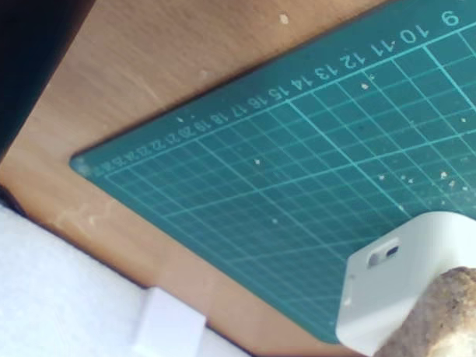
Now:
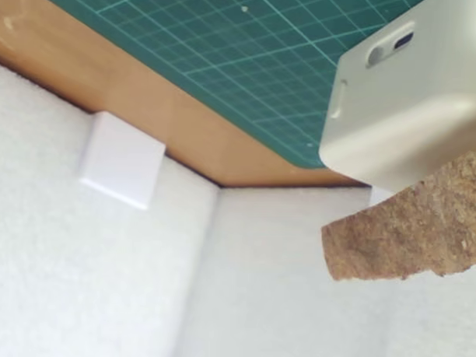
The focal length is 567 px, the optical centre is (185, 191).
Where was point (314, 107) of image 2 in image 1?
[331, 292]
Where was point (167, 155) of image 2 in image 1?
[208, 326]
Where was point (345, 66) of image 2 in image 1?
[352, 265]
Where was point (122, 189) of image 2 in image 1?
[168, 356]
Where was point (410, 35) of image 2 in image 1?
[396, 247]
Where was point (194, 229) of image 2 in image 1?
out of view
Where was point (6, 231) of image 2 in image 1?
out of view
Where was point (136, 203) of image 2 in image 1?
out of view
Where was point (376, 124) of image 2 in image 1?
[377, 312]
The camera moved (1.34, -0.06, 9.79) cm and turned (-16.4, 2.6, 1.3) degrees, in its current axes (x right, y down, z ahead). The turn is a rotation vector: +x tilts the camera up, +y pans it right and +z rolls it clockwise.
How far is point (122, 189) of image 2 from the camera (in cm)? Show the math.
Match in image 1: (168, 356)
Lens distortion: small
With the camera's turn undone = (168, 356) rotated by (16.4, -2.6, -1.3) degrees = (145, 190)
Disparity in x = 145 - 122 = 23 px
Pixels from centre = 145 - 185 = -40 px
Depth = (focal length * move right - pixels from centre * move ahead) / disparity = (567 * 1.34 - (-40) * 9.79) / 23 = (759.78 - (-391.6)) / 23 = 1151.38 / 23 = 50.1 cm
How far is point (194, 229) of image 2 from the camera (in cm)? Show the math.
Match in image 1: out of view, so can't triangulate
Depth by eye ~ 57.3 cm
